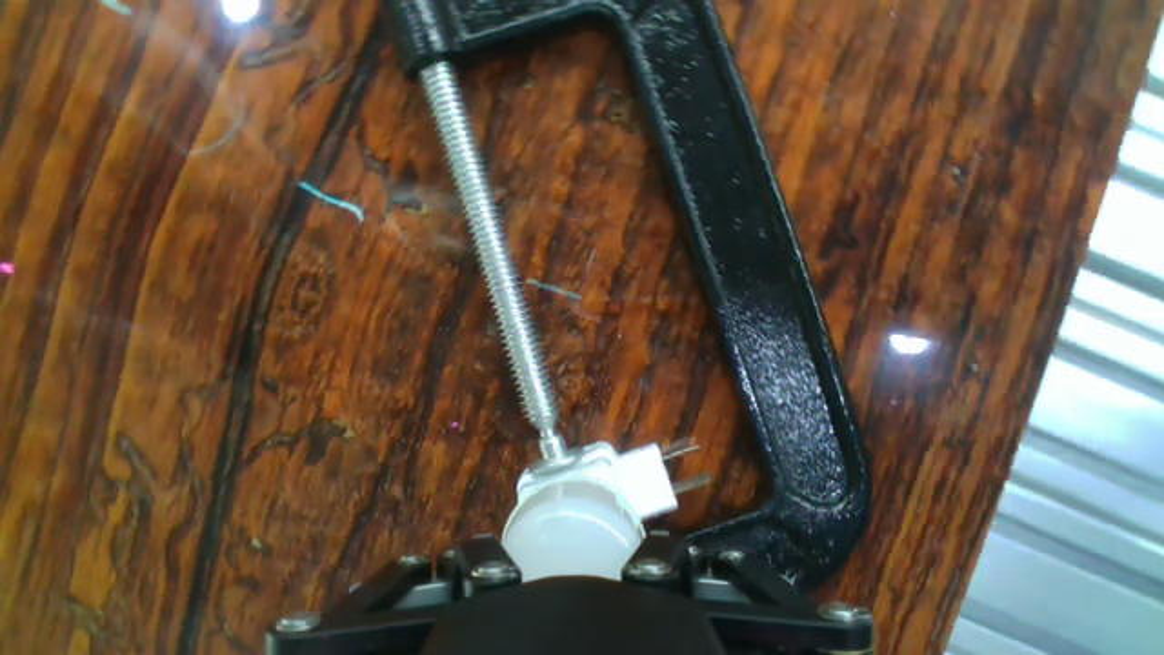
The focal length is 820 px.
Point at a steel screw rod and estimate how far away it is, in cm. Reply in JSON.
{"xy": [490, 228], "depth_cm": 34.0}
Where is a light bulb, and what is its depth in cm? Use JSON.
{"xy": [571, 528], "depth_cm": 22.7}
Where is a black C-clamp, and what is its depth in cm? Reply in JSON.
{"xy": [773, 382], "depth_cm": 34.8}
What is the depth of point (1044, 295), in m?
0.36
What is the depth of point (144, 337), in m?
0.37
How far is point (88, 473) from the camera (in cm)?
36.9
